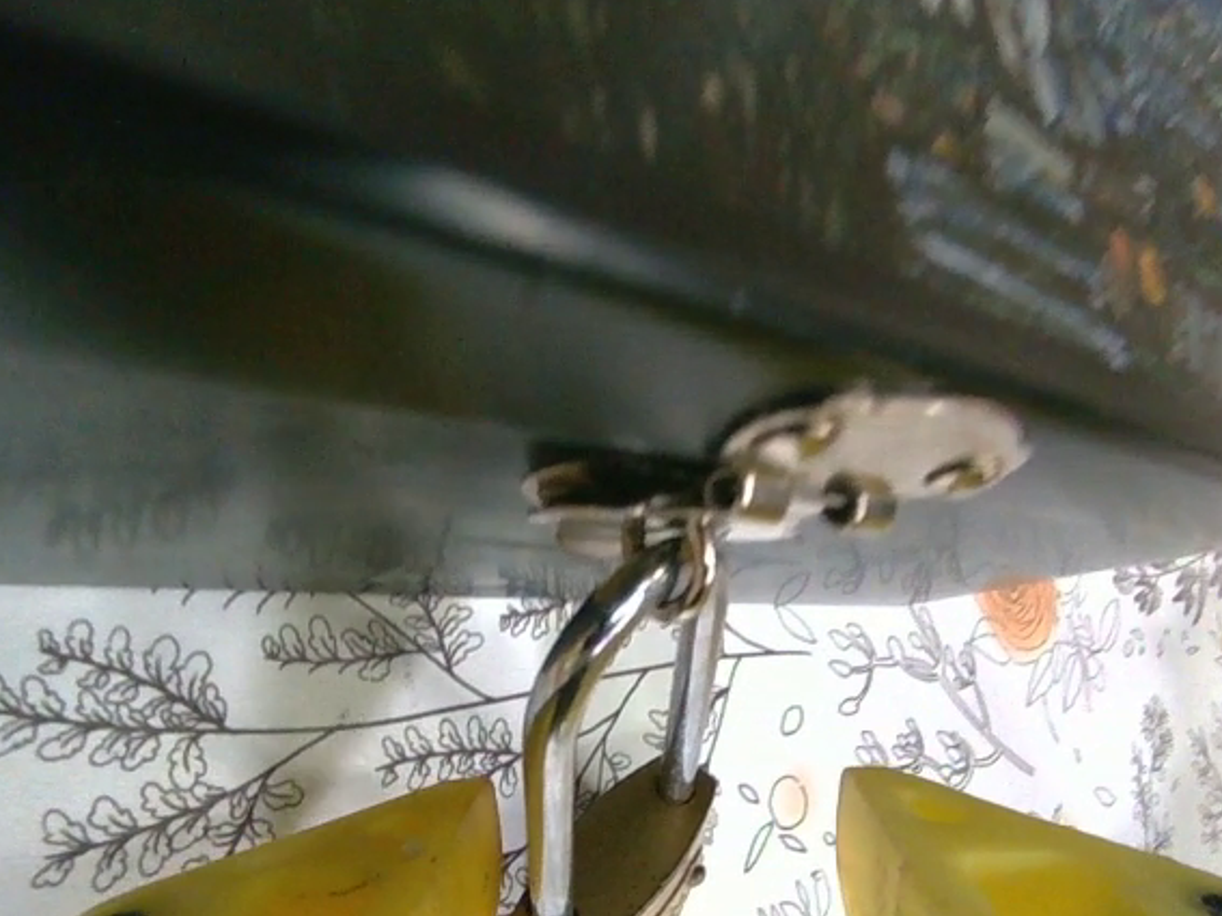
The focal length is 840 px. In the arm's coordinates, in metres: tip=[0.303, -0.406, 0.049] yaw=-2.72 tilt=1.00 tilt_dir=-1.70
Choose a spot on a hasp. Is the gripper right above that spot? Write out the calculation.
Hasp: at (863, 453)
Going straight down, the gripper lands at: (648, 815)
Error right in the image ≈ -0.026 m, after correcting for the viewing angle (in raw pixels, the point is right of the landing spot)
Error up in the image ≈ 0.020 m
Image right, in the arm's axes = (cos(yaw), sin(yaw)) = (cos(-2.72), sin(-2.72)) = (-0.912, -0.409)
Image up, in the arm's axes = (-sin(yaw), cos(yaw)) = (0.409, -0.912)
Move = error right * image right + error up * image up = -0.026 * (-0.912, -0.409) + 0.020 * (0.409, -0.912) = (0.032, -0.008) m
New position = tip + move = (0.303, -0.406) + (0.032, -0.008) = (0.335, -0.414) m
Distance to move = sqrt(0.032^2 + (-0.008)^2) = 0.033 m
Lined up (within 0.02 m)? 0.033 >= 0.02, so no
